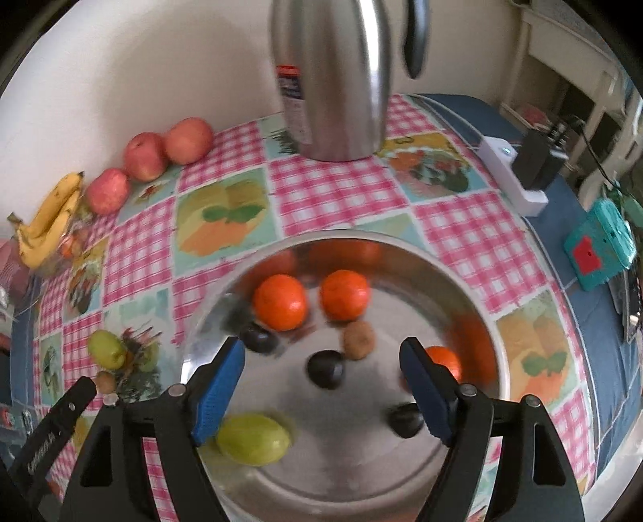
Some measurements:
Judging by eye, the green fruit @ column 253, row 440 is 12.5 centimeters from the camera.
The span of the brown fruit @ column 359, row 339 from edge to edge is 2.4 centimeters.
The camera is separated from the bowl @ column 362, row 474 by 13.6 centimeters.
The distance from the brown fruit @ column 359, row 339 to the bowl @ column 362, row 474 is 10.6 centimeters.
